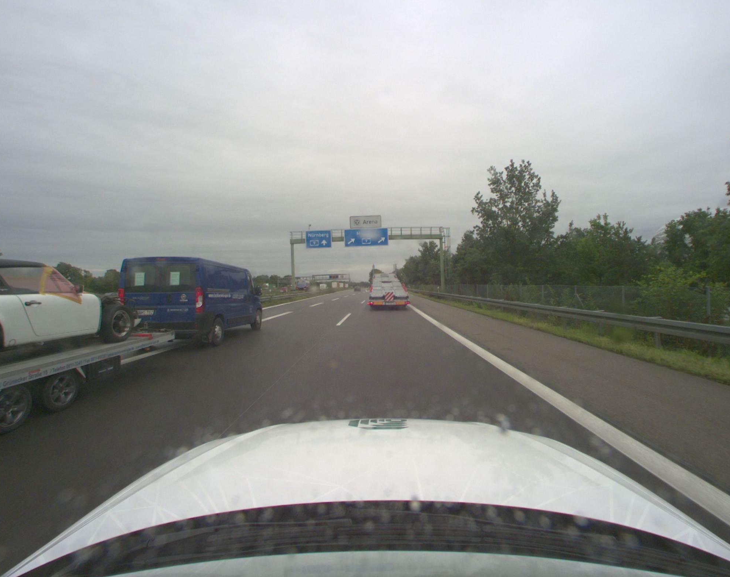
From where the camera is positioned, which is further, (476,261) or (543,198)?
(476,261)

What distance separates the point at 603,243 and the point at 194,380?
101ft

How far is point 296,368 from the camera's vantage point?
6580 millimetres

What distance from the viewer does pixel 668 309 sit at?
9479mm

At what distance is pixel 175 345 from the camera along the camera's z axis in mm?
7615

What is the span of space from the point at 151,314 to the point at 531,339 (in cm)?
901

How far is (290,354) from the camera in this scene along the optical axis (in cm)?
792

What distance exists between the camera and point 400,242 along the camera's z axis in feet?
144

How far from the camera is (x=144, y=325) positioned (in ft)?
23.5

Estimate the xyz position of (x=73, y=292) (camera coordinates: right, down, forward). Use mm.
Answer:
(-5649, 72, 7080)

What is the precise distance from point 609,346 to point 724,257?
832 centimetres

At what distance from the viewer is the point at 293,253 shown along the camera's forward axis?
4477 cm

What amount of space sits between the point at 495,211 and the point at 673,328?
23.7m

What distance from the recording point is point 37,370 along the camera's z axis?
4193mm

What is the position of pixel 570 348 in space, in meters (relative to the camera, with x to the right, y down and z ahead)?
(4.76, 1.35, 8.15)

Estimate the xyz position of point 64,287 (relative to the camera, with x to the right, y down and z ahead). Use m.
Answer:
(-5.80, -0.02, 7.05)

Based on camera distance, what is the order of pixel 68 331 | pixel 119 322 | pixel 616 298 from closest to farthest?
pixel 68 331, pixel 119 322, pixel 616 298

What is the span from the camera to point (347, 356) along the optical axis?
24.8 feet

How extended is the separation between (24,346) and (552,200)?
98.8ft

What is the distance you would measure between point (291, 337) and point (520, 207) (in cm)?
2677

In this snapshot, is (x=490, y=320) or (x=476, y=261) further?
(x=476, y=261)

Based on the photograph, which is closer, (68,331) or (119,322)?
(68,331)

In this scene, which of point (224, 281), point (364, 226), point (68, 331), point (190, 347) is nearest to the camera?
point (68, 331)
